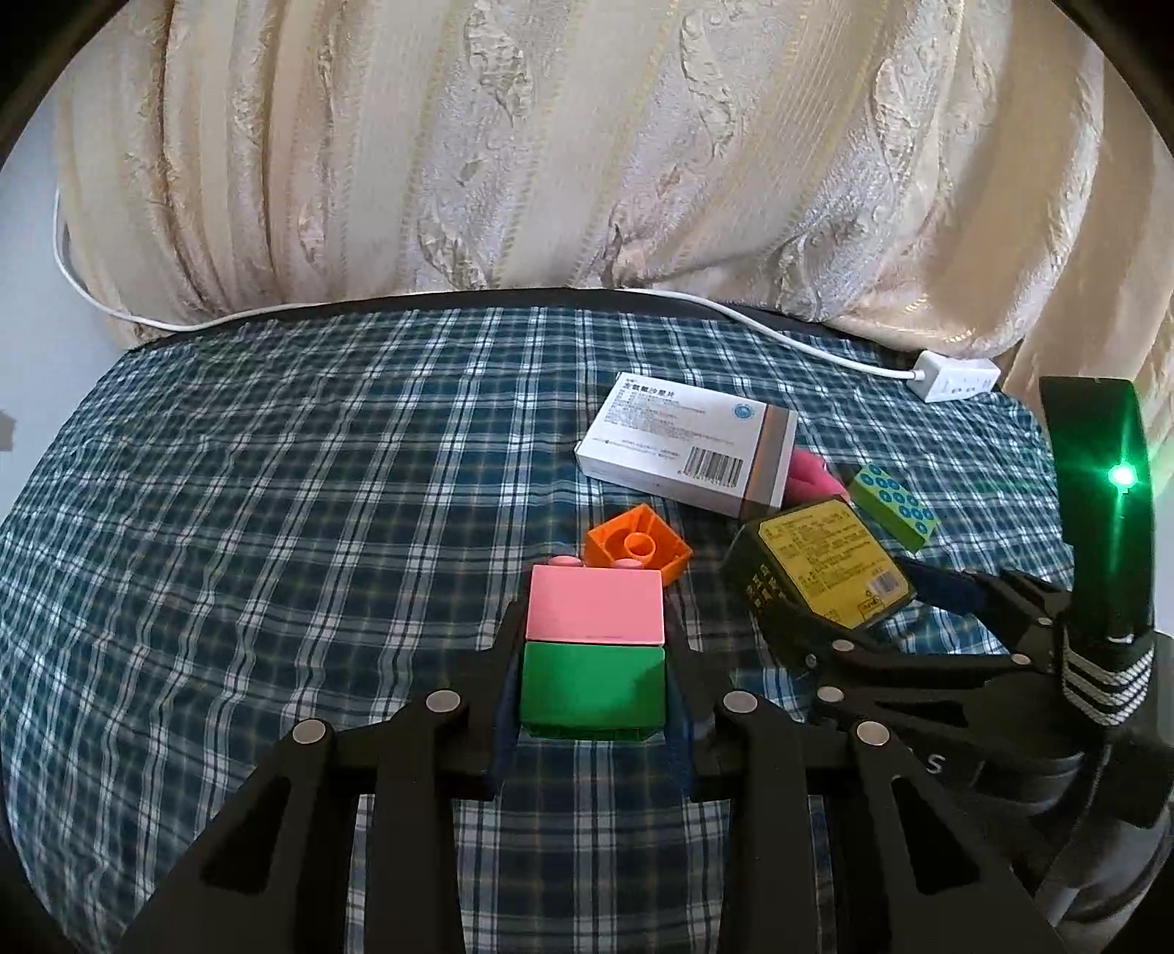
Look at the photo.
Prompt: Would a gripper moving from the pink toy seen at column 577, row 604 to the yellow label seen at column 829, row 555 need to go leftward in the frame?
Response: No.

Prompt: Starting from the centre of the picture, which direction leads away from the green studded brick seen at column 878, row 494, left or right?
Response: Left.

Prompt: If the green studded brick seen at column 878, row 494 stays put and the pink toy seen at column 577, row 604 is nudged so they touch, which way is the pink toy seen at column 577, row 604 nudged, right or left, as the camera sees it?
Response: Right.

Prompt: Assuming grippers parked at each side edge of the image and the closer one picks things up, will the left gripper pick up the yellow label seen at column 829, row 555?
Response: No.

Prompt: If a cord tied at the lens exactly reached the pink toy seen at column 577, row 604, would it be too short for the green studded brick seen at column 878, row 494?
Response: Yes.

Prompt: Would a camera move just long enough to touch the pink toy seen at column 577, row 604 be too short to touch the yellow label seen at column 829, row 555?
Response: Yes.

